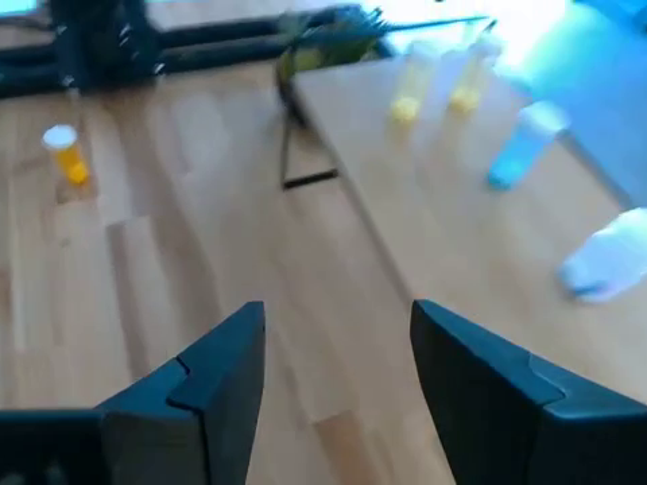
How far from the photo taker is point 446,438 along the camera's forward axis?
0.289ft

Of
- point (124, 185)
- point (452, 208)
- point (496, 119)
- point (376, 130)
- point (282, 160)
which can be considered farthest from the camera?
point (282, 160)

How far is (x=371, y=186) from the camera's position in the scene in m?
0.317

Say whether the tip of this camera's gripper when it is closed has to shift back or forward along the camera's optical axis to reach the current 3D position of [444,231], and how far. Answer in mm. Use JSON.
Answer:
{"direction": "forward", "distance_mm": 194}

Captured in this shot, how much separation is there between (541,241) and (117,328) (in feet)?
1.148

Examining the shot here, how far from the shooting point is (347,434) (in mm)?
360

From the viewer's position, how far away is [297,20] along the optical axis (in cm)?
52.7

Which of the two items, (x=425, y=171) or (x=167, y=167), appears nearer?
(x=425, y=171)

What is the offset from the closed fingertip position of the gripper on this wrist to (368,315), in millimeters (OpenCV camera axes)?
(37, 52, 312)

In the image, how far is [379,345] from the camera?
1.335ft

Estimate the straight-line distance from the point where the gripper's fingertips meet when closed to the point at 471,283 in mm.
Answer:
196

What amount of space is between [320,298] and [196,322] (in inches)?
4.66

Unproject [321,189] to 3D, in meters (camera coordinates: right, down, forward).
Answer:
(-0.003, -0.060, 0.498)

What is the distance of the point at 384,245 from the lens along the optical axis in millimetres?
291

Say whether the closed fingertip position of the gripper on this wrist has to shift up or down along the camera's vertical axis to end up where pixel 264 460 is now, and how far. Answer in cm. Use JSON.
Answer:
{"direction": "down", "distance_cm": 15.3}

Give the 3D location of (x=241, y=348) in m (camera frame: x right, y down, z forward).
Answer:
(-0.015, 0.019, 0.077)

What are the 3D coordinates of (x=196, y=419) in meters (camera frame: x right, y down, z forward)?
(-0.016, 0.023, 0.055)

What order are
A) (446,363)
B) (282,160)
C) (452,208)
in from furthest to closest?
(282,160) > (452,208) > (446,363)

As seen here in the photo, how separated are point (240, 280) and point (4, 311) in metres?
0.210

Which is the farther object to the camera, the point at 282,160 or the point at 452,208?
the point at 282,160

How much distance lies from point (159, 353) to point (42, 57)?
41.7 cm

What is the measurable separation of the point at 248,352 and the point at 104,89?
1.863ft

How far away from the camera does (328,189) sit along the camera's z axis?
0.499 metres

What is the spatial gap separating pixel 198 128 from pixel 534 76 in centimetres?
210.6

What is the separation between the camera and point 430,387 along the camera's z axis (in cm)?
9.5

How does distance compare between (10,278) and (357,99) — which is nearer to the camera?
(357,99)

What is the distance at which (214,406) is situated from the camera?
0.062 meters
